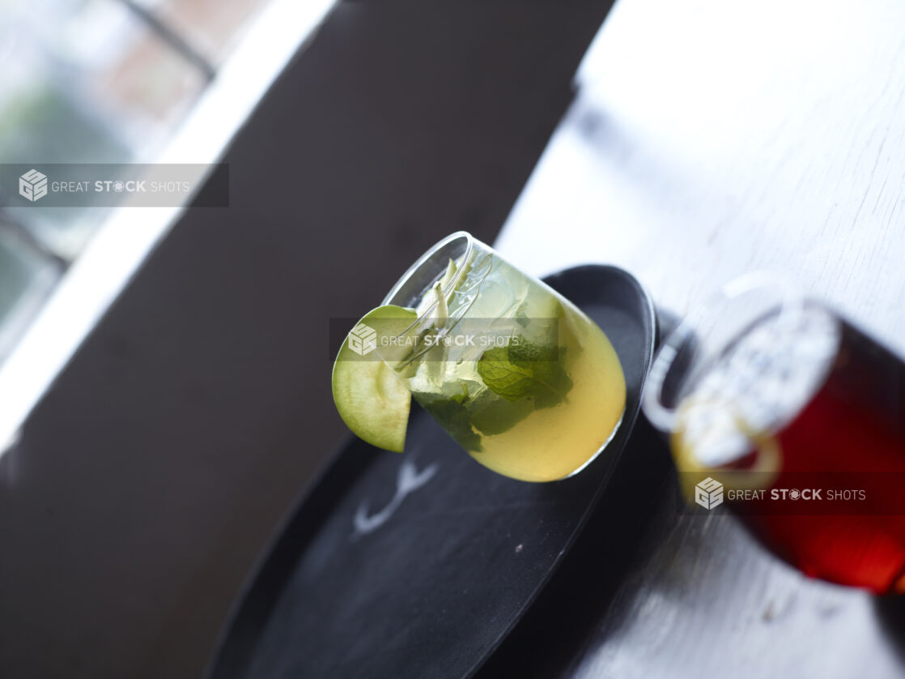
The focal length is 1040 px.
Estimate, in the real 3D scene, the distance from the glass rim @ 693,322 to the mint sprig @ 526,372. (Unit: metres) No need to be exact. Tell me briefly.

The real-world distance between the glass rim @ 693,322 and the mint sprig @ 526,372 is approximately 0.10 m.

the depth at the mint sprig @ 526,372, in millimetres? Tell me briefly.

The mint sprig @ 526,372 has a depth from the camera of 451 mm.

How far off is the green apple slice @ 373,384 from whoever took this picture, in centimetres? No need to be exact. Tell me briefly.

The distance from the camera to the green apple slice @ 373,384 is 49 cm.

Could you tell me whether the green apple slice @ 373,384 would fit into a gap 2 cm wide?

No.

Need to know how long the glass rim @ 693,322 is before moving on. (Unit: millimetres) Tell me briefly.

Measured end to end, the glass rim @ 693,322 is approximately 66 mm.

